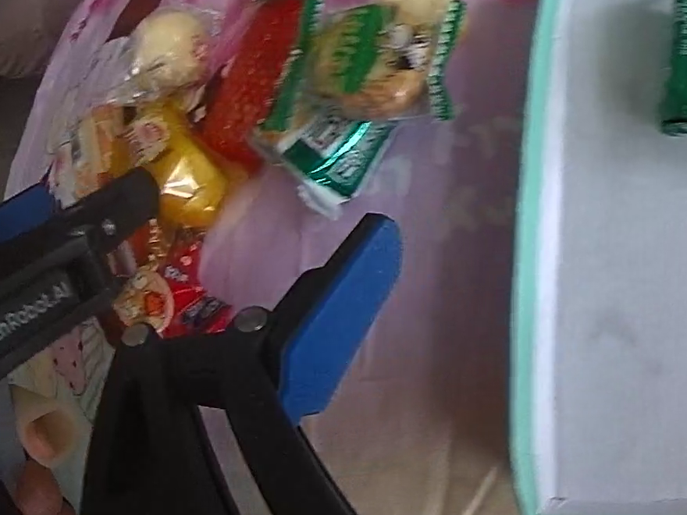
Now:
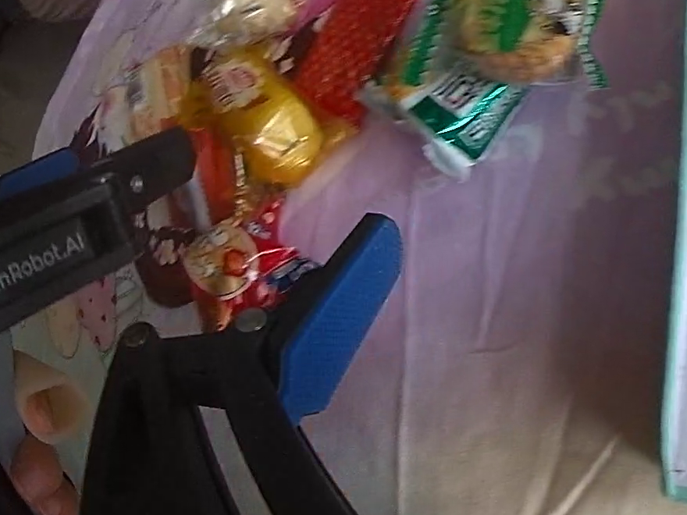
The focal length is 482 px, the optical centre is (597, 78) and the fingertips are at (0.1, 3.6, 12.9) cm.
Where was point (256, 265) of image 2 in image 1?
[171, 305]
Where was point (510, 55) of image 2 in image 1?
[356, 95]
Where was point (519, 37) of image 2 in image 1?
[365, 75]
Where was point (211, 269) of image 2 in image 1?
[135, 311]
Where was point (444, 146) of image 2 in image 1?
[315, 186]
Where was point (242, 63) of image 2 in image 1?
[153, 118]
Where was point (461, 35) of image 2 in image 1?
[315, 79]
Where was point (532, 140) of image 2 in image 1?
[401, 173]
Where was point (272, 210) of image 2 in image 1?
[189, 253]
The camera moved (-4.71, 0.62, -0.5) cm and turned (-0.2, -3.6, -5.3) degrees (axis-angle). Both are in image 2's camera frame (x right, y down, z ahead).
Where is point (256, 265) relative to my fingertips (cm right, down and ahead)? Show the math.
In image 1: (171, 305)
Lens distortion: too large to triangulate
Depth ~ 13.8 cm
Right of the camera ~ -12.9 cm
Down from the camera ~ 7.0 cm
From the fingertips = (right, down, depth) - fingertips = (-12.9, 7.0, 13.8) - (0.1, 3.6, 12.9) = (-13.0, 3.4, 0.9) cm
Would closing now pinch that exact spot? no
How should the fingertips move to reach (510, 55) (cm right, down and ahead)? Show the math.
In image 1: (356, 95)
Lens distortion: too large to triangulate
Depth ~ 17.1 cm
Right of the camera = (x - centre x) * depth / focal length = (510 - 597) * 17.1 / 482 = -3.1 cm
Down from the camera = (y - centre y) * depth / focal length = (55 - 78) * 17.1 / 482 = -0.8 cm
From the fingertips = (right, down, depth) - fingertips = (-3.1, -0.8, 17.1) - (0.1, 3.6, 12.9) = (-3.2, -4.4, 4.2) cm
Would closing now pinch that exact spot? no
